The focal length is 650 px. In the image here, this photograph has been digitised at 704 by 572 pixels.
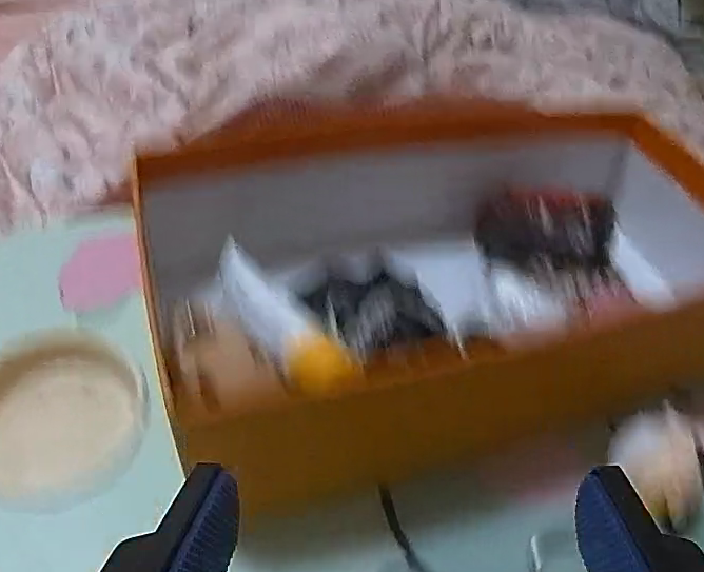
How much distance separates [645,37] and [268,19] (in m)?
0.739

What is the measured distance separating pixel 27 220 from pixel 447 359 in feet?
1.749

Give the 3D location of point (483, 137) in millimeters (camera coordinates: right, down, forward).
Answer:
(59, -68, 286)

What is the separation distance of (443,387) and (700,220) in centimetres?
17.8

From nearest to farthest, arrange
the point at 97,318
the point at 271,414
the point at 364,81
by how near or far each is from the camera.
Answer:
the point at 271,414 → the point at 97,318 → the point at 364,81

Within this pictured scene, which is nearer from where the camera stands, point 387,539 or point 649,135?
point 387,539

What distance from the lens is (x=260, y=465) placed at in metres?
0.174

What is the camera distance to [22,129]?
0.688 m

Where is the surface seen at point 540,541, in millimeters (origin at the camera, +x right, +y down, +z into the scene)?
(61, 84, 196)

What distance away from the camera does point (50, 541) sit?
7.32 inches

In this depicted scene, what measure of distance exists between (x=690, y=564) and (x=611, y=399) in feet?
0.517

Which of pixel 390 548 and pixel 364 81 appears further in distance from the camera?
pixel 364 81

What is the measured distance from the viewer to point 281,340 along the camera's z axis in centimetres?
21.3

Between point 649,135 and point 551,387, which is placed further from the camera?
point 649,135

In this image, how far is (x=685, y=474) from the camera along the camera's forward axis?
179mm

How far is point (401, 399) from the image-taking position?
0.174 meters

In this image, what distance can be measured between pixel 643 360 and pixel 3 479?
0.234 meters

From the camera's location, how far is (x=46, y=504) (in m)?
0.197

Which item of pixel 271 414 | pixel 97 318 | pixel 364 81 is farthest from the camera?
pixel 364 81

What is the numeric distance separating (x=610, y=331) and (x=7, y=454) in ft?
0.714

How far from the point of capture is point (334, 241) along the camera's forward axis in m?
0.293

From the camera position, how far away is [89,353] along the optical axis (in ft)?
0.830

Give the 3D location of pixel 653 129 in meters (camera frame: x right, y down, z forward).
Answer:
(0.148, -0.079, 0.291)
